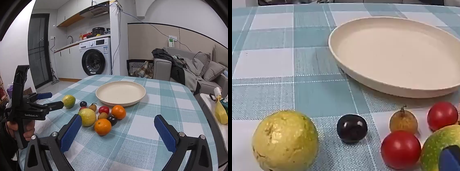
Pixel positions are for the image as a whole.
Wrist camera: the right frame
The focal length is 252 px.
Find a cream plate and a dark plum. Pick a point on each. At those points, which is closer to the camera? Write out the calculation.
Cream plate: at (402, 57), depth ≈ 33.2 cm
Dark plum: at (352, 127), depth ≈ 20.3 cm
Compare the depths: 20.3 < 33.2
Closer: dark plum
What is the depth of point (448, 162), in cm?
9.8
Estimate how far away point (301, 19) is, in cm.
44.9
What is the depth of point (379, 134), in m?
0.222
